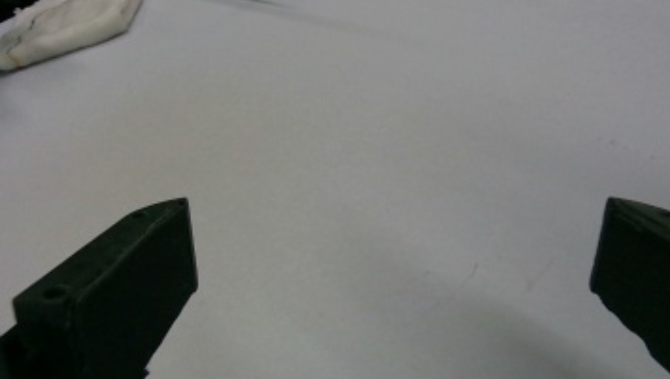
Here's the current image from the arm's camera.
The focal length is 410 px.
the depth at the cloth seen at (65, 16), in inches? The cloth seen at (65, 16) sits 15.9 inches from the camera.
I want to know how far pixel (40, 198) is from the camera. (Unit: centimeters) Pixel (40, 198) sits 24.6 centimeters from the camera.
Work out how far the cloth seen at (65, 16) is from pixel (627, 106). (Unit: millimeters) The straight-line distance between the cloth seen at (65, 16) and pixel (627, 106) is 472 millimeters.
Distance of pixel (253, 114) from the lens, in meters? Relative to the camera, pixel (253, 114) sits at a depth of 0.241 meters.
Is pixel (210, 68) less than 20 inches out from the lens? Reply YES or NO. YES
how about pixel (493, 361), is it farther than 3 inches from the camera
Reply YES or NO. YES
